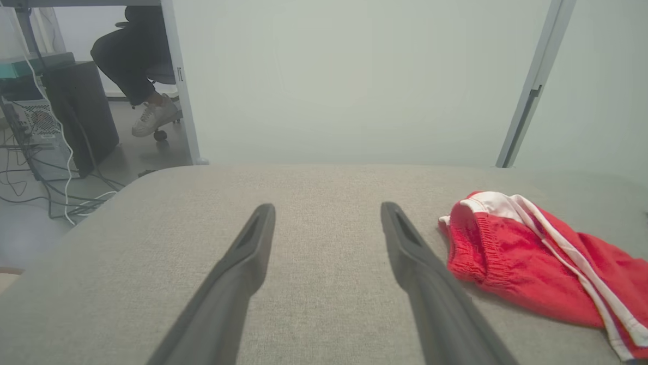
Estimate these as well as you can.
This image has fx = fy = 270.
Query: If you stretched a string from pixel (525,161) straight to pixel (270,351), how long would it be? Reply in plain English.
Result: Roughly 99.1 cm in a straight line.
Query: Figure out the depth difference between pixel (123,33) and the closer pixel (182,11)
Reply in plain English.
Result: Something like 57.0 cm.
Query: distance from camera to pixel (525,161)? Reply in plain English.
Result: Roughly 85.9 cm from the viewpoint.
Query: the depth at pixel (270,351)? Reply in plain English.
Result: Estimated at 20.7 cm.
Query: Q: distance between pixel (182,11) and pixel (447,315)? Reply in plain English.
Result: I'd say 85.2 cm.
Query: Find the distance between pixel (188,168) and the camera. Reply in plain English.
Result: It's roughly 51.6 cm from the lens.
